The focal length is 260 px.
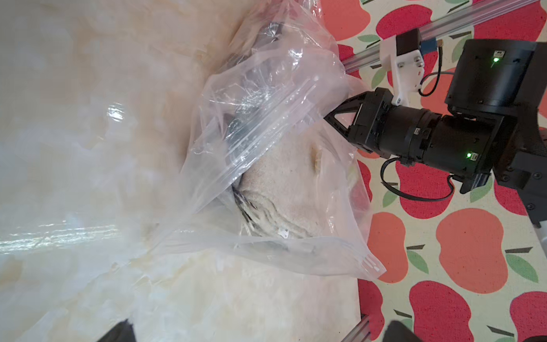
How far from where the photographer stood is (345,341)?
0.635 meters

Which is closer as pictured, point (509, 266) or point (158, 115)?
point (158, 115)

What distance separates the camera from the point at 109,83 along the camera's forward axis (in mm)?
274

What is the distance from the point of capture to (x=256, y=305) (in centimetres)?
40.6

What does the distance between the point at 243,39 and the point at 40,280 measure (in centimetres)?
38.6

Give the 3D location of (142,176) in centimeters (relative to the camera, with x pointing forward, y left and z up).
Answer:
(28.8, 14.7, -0.6)

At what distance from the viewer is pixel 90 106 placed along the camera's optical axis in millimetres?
256

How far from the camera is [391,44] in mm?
307

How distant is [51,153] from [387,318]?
0.848 meters

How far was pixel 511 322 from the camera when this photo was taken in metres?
0.602

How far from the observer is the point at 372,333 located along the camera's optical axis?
77.1cm

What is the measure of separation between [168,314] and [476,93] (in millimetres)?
360

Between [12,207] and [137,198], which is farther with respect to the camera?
[137,198]

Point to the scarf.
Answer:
[289, 198]

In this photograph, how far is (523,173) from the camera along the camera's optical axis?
0.743 feet

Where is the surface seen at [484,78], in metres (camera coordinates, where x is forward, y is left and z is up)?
(0.216, -0.163, 0.066)

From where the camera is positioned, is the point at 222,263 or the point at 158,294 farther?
the point at 222,263

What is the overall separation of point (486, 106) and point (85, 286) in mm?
373
